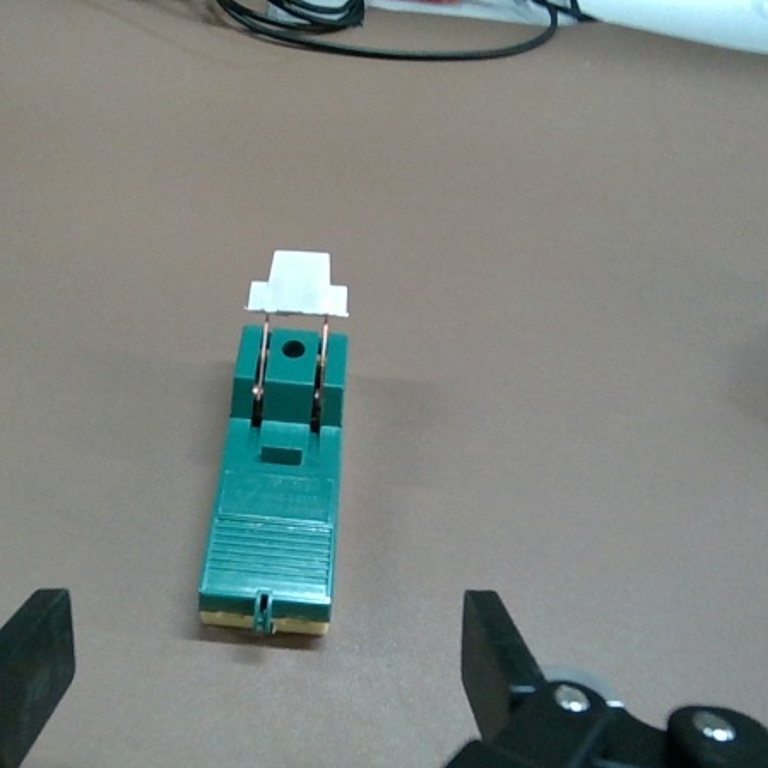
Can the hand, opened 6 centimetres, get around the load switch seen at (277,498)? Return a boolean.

True

